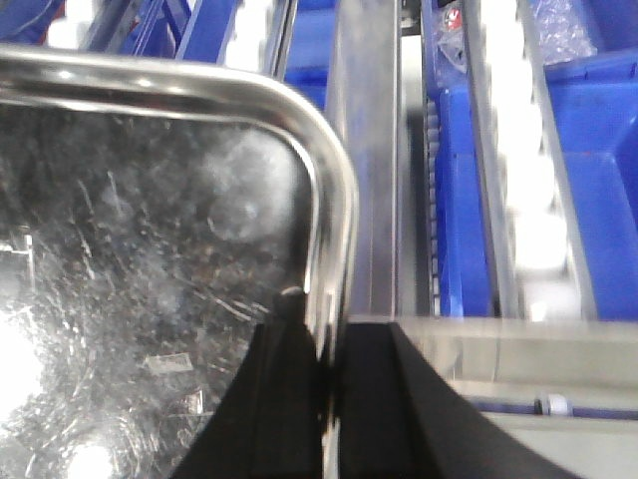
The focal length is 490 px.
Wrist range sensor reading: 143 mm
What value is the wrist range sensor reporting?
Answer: The wrist range sensor is reporting 143 mm.
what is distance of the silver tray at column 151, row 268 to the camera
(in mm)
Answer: 152
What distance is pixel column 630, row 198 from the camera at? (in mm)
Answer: 842
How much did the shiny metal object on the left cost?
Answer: Can't tell from the photo.
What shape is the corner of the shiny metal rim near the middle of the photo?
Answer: The corner of the rim is rounded.
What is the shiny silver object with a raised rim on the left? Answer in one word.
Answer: Tray
